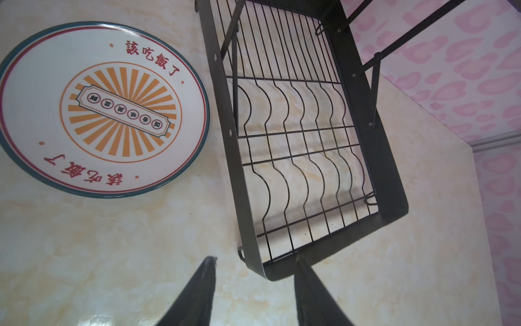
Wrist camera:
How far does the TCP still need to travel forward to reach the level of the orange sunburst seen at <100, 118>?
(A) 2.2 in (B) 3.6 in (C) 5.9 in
C
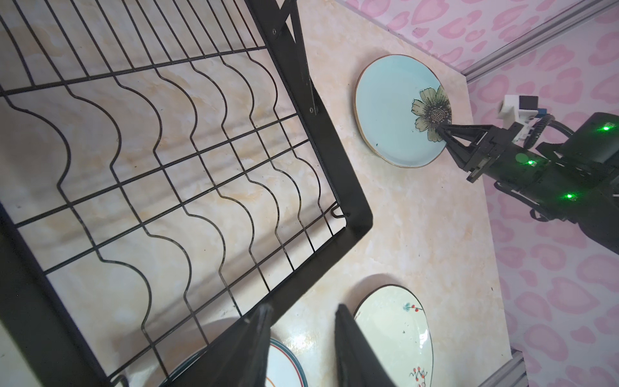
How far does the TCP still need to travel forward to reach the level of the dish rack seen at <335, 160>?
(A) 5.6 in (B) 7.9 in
B
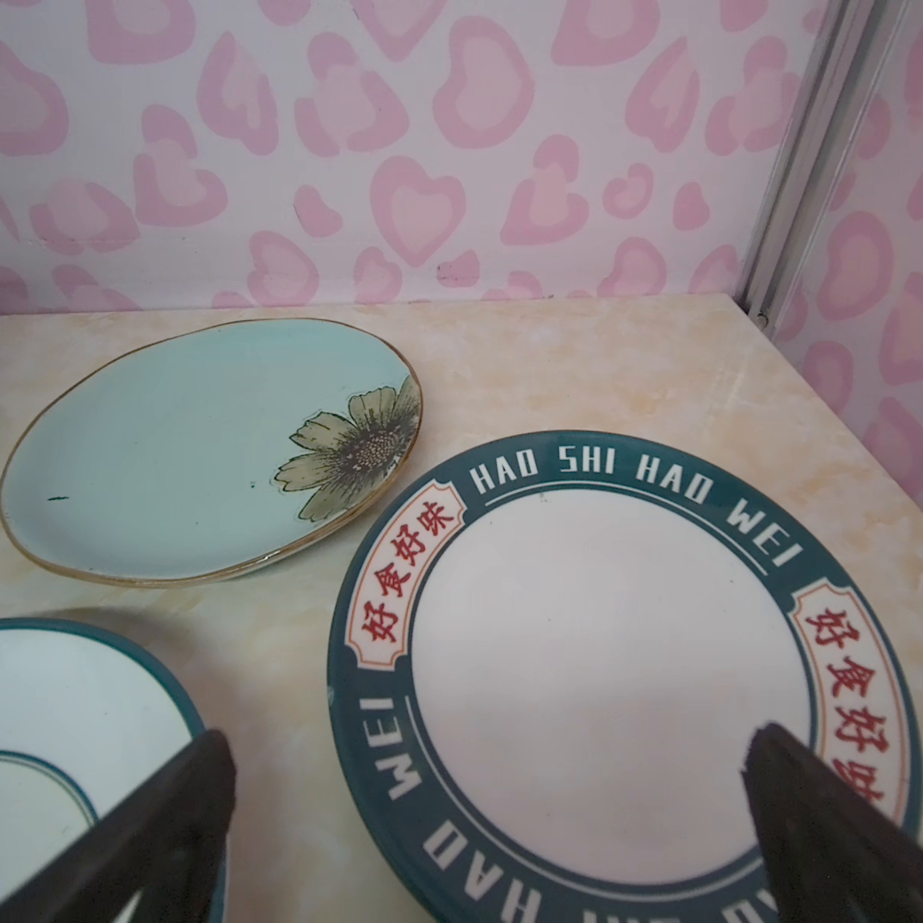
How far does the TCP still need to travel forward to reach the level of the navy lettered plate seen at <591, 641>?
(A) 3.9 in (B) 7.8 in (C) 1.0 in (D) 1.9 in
A
